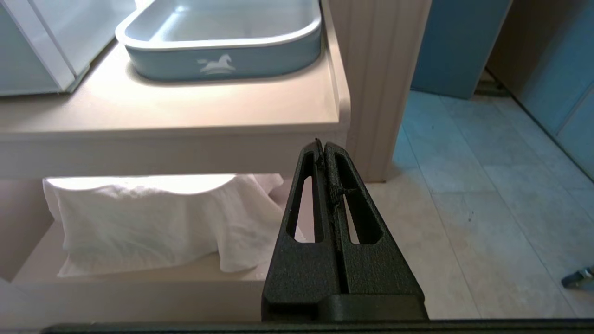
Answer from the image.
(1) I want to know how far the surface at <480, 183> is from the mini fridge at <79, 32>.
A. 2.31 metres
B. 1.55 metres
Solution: B. 1.55 metres
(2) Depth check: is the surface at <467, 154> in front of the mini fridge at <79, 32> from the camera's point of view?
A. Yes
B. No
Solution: B. No
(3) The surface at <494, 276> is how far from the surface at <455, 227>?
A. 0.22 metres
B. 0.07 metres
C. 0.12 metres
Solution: A. 0.22 metres
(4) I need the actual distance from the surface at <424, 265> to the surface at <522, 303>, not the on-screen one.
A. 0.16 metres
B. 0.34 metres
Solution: B. 0.34 metres
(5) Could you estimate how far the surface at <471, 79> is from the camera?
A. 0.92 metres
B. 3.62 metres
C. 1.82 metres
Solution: C. 1.82 metres
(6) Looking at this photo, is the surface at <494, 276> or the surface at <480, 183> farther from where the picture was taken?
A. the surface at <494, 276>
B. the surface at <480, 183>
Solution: B. the surface at <480, 183>
